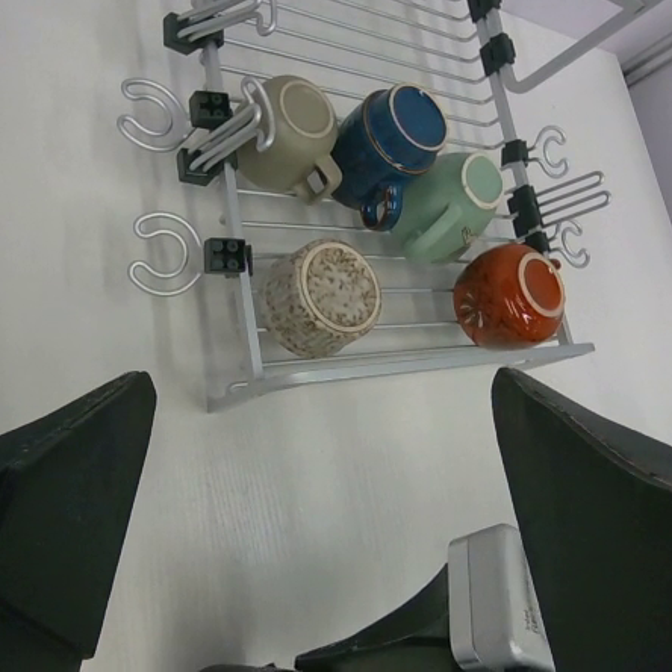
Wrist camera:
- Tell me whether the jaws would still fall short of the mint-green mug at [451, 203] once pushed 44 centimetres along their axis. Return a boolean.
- False
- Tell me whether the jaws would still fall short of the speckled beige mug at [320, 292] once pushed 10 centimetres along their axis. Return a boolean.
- True
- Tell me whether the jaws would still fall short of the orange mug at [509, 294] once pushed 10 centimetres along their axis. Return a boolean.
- True
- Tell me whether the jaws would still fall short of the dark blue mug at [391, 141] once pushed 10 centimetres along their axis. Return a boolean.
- True
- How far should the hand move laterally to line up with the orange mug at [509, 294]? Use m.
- 0.136 metres right.
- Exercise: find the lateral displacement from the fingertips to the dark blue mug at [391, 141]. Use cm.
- 4.4 centimetres right.
